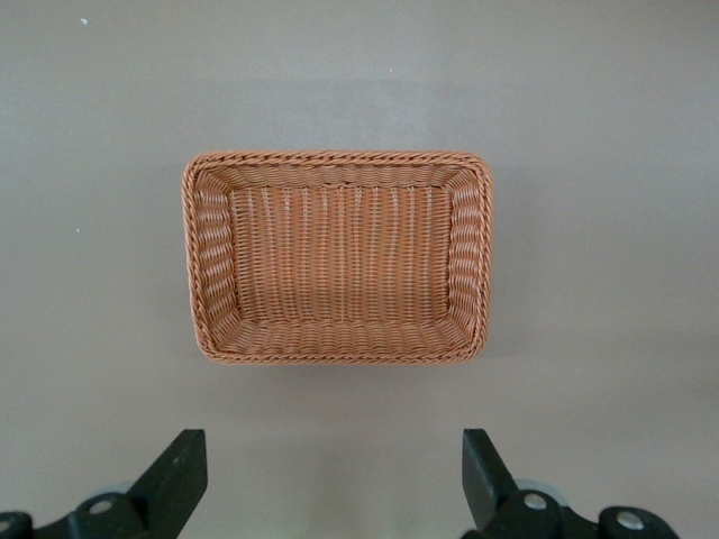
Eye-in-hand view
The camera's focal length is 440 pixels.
How long do you think the brown wicker basket is? Spell it out.
Three hundred forty millimetres.

Is the breadth of the brown wicker basket smaller than 450 millimetres? Yes or no?
Yes.

If I'm looking through this camera, how far away is the brown wicker basket? Spell it out.
Four hundred sixty-nine millimetres.

